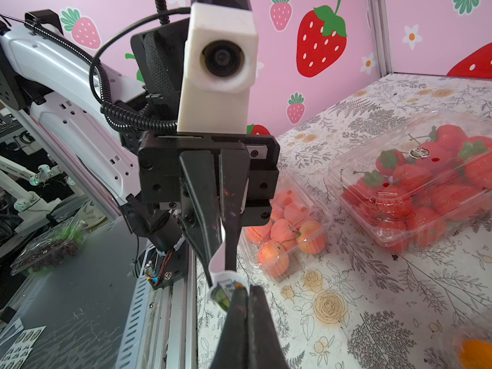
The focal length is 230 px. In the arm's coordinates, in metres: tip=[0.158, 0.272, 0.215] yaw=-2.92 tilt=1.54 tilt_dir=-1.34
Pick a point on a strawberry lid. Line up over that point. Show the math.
Strawberry lid: pixel (417, 152)
Where the gripper would land: below the picture
Gap right in the picture: about 0.189 m
Gap up in the picture: about 0.208 m
Picture right, in the arm's axes = (cos(yaw), sin(yaw)) = (cos(-2.92), sin(-2.92)) = (-0.976, -0.220)
Picture up, in the arm's axes = (-sin(yaw), cos(yaw)) = (0.220, -0.976)
Move = gap right * picture right + gap up * picture up = 0.189 * (-0.976, -0.220) + 0.208 * (0.220, -0.976) = (-0.139, -0.245) m
New position = tip + move = (0.158, 0.272) + (-0.139, -0.245) = (0.019, 0.027) m
Length of the move = sqrt((-0.139)^2 + (-0.245)^2) = 0.282 m
Lined up already (within 0.02 m)? 0.282 >= 0.02, so no
